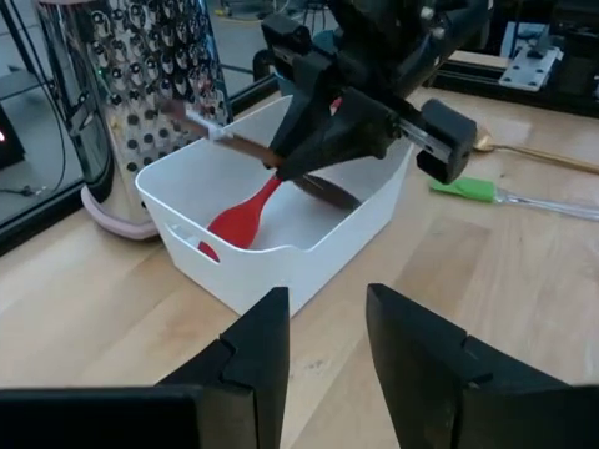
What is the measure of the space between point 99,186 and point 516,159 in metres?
0.42

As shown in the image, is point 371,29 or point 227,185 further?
point 227,185

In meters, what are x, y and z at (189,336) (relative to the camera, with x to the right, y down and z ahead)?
(-0.077, 0.078, 0.279)

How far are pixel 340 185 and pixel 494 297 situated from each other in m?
0.17

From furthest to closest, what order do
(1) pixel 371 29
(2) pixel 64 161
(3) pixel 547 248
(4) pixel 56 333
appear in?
(2) pixel 64 161, (3) pixel 547 248, (4) pixel 56 333, (1) pixel 371 29

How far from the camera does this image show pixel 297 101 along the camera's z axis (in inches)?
11.30

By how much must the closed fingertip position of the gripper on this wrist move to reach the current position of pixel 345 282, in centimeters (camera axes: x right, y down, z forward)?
(2.9, 2.5, 20.5)

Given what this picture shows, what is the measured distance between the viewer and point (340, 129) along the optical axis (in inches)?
10.65

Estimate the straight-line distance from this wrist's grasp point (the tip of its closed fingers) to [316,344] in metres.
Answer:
0.17

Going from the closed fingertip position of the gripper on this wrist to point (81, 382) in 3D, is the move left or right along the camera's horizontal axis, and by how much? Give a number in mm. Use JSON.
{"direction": "left", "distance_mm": 146}

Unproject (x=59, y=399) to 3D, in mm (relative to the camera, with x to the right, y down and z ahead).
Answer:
(-21, 16, 35)

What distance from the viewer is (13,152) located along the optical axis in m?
2.05

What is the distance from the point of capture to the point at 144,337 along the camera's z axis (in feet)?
0.91

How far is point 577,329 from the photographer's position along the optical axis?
276 millimetres

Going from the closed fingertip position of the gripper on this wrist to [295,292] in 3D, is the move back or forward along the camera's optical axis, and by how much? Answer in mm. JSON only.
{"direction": "forward", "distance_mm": 164}

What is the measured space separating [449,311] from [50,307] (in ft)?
0.98

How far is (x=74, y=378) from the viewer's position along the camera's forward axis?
0.25 meters

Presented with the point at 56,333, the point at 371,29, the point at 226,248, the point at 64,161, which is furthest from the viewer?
the point at 64,161

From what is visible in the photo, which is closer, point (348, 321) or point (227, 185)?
point (348, 321)

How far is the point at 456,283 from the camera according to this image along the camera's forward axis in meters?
0.31

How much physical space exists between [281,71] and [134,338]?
24.6 centimetres

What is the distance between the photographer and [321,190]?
1.281 feet

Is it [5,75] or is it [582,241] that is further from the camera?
[5,75]

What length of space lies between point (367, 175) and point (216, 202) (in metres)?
0.14

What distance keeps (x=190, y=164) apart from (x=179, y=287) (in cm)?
9.8

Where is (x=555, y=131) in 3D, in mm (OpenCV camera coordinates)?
(305, -111, 488)

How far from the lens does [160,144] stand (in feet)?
1.02
